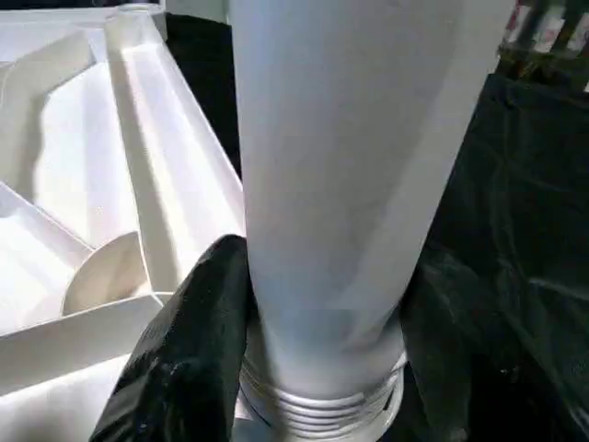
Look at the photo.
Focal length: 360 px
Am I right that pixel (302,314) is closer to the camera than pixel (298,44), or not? No
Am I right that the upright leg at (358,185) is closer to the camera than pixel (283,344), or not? Yes
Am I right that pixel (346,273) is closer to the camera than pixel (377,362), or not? Yes
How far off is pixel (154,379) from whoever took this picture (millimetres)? Approximately 50 millimetres
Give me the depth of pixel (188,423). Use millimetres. Approximately 51 millimetres
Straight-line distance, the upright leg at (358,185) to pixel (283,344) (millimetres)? Approximately 44 millimetres
